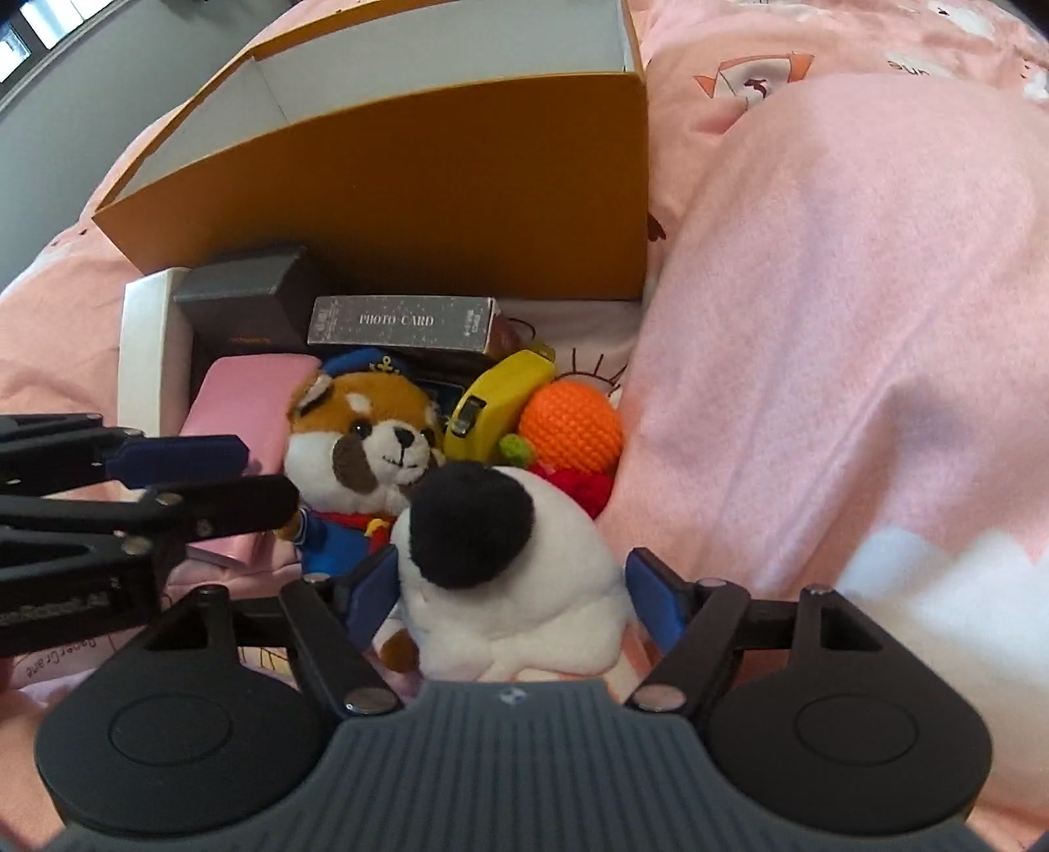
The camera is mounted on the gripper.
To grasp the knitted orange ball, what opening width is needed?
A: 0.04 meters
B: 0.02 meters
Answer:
A
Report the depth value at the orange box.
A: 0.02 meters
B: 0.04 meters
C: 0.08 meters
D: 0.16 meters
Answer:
D
